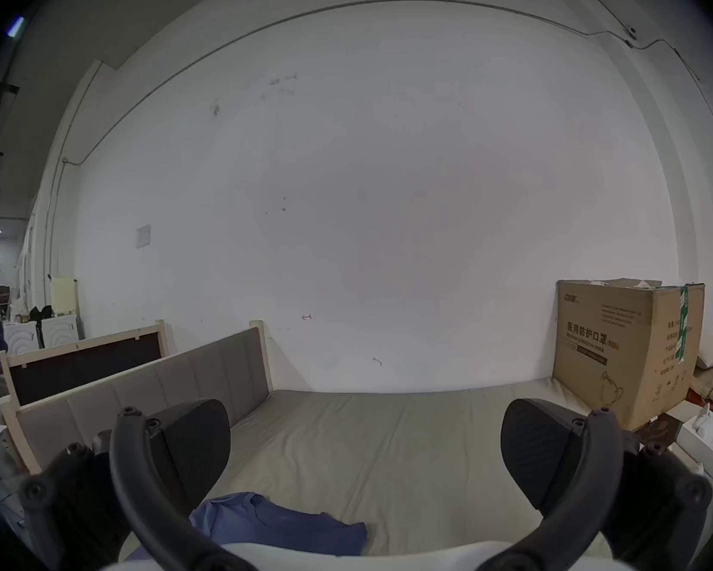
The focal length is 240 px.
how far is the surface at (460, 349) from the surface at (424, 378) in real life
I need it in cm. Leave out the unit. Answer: 22.4
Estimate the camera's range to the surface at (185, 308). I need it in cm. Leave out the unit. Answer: 132.2
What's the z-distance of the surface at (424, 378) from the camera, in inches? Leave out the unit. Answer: 42.6
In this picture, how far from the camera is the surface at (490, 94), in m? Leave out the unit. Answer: 0.933
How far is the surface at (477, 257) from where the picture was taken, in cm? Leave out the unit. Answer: 101.9
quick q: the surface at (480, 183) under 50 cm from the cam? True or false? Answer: False.
